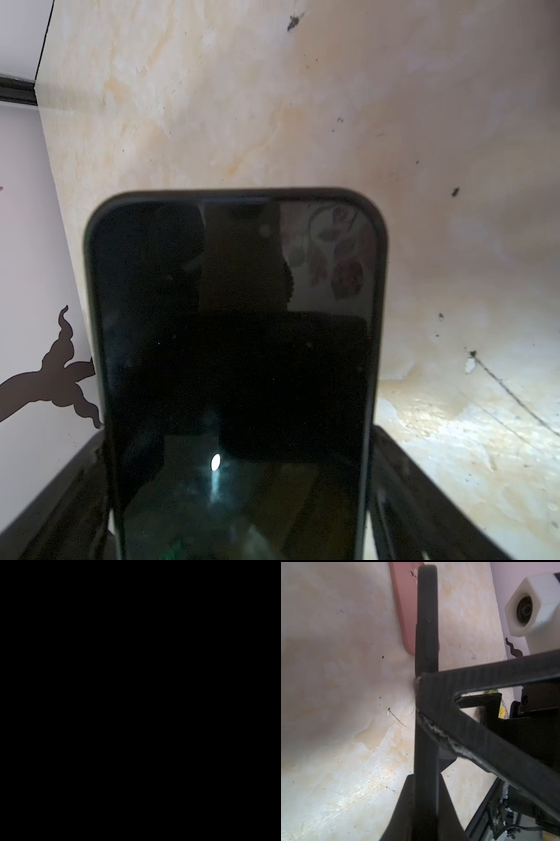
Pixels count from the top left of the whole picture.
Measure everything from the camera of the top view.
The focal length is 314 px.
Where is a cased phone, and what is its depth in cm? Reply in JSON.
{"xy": [236, 339], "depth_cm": 7.6}
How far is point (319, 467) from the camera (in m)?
0.08
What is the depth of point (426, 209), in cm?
13.5
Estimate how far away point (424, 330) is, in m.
0.14
